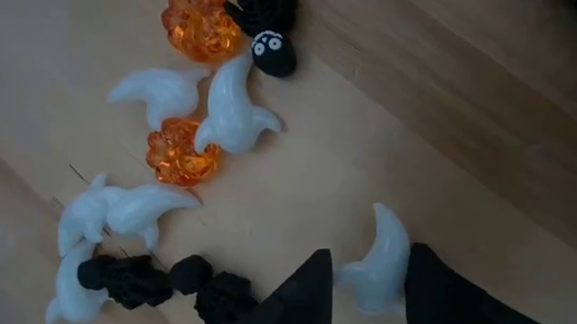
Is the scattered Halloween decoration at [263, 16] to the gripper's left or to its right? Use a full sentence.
The lateral correction needed for the scattered Halloween decoration at [263, 16] is to the left.
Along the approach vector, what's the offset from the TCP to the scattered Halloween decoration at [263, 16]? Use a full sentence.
Projected onto the approach axis, the distance from the fingertips to the scattered Halloween decoration at [263, 16] comes to 16mm.
